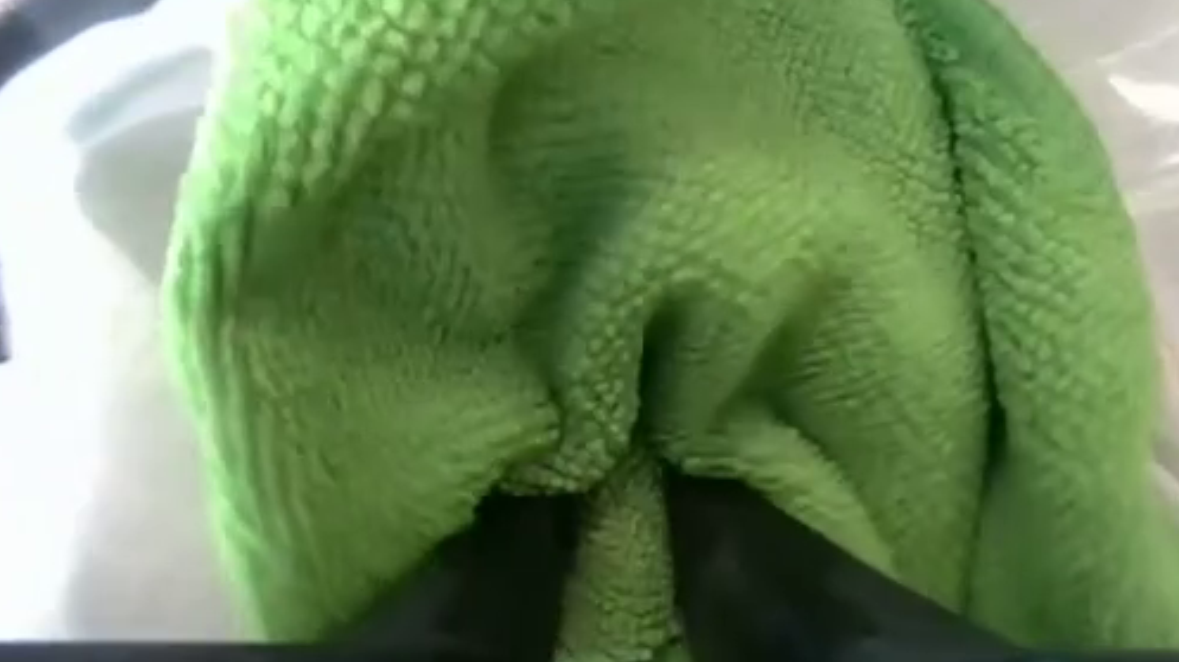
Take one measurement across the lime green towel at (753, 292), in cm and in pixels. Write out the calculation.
Real size ≈ 11.5 cm
Opposite edges: (198, 417), (1124, 210)
Size in the image = √((1124 − 198)² + (417 − 210)²) = 949 px
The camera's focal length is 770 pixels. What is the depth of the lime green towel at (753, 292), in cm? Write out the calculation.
Depth = focal length × real size / size in the image = 770 × 11.5 / 949 = 9.3 cm
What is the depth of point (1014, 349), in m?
0.099
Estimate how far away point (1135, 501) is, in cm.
10.1
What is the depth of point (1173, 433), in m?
0.132
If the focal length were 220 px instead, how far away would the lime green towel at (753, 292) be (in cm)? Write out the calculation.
Depth = focal length × real size / size in the image = 220 × 11.5 / 949 = 2.7 cm
